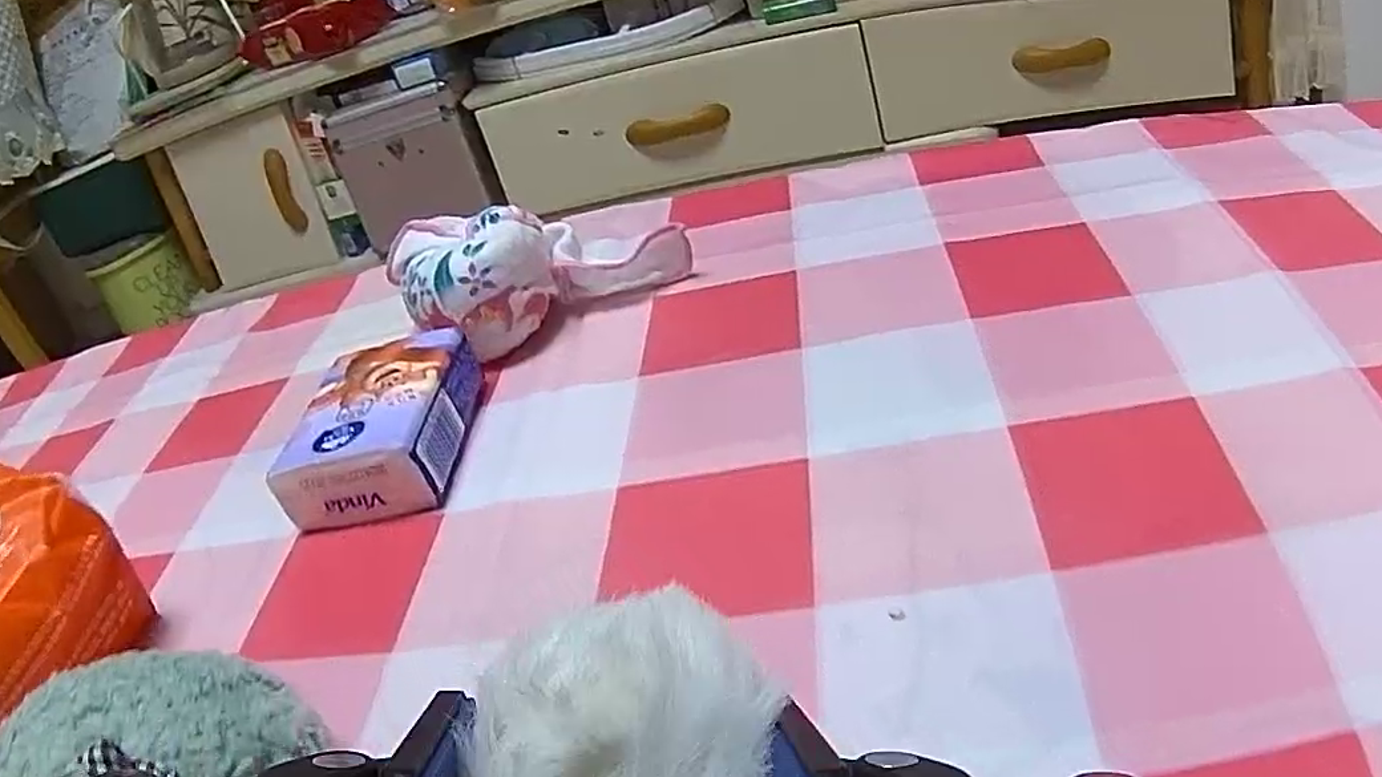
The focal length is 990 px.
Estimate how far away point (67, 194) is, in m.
1.488
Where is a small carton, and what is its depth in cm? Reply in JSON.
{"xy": [375, 449], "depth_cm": 27.4}
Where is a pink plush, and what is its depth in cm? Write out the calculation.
Position in the image: (485, 275)
Edges: (405, 300), (690, 246)
Apparent size = √((690 − 405)² + (300 − 246)²) = 290 px
Actual size ≈ 10.3 cm
Depth = focal length × actual size ÷ apparent size = 990 × 10.3 ÷ 290 = 35.2 cm
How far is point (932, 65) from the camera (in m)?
1.146
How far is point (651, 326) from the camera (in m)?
0.334
